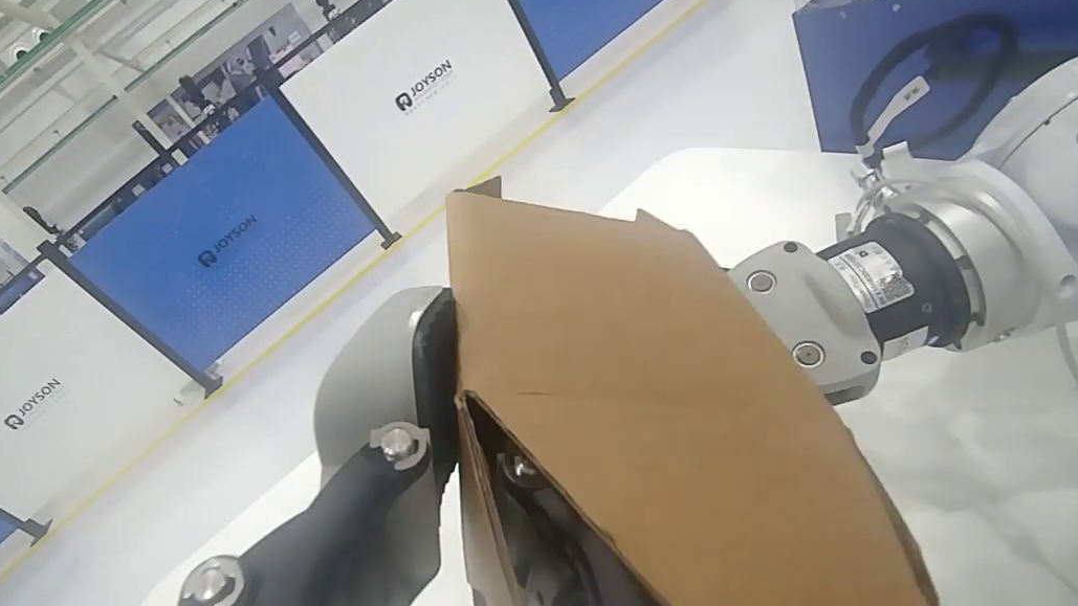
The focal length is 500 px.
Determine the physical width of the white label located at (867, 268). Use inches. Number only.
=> 0.9
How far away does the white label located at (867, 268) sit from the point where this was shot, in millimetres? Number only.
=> 206
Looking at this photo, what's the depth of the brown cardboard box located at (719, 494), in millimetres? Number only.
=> 76
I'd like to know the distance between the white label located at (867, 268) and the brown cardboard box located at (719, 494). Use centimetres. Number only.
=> 19.2
